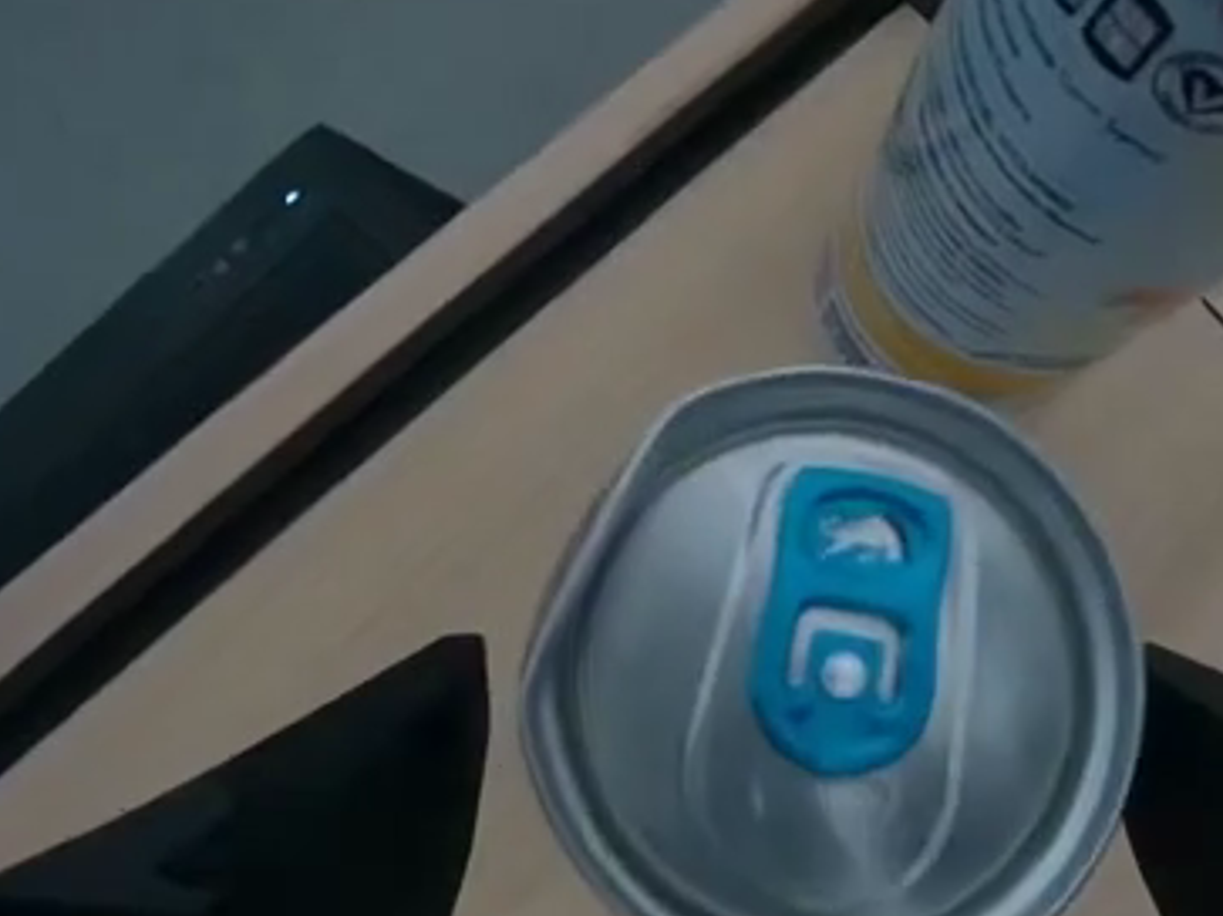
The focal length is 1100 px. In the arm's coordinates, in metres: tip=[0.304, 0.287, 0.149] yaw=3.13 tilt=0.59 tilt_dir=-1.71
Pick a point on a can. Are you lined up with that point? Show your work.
Can: pixel (833, 671)
Spot straight below the gripper: (825, 701)
Gap right in the picture: about -0.003 m
Gap up in the picture: about 0.001 m
Picture right, in the arm's axes = (cos(yaw), sin(yaw)) = (cos(3.13), sin(3.13)) = (-1.000, 0.012)
Picture up, in the arm's axes = (-sin(yaw), cos(yaw)) = (-0.012, -1.000)
Move = gap right * picture right + gap up * picture up = -0.003 * (-1.000, 0.012) + 0.001 * (-0.012, -1.000) = (0.003, -0.001) m
Target = tip + move = (0.304, 0.287) + (0.003, -0.001) = (0.307, 0.286) m
Distance to move = sqrt(0.003^2 + (-0.001)^2) = 0.003 m
Lined up (within 0.02 m)? 0.003 < 0.02, so yes
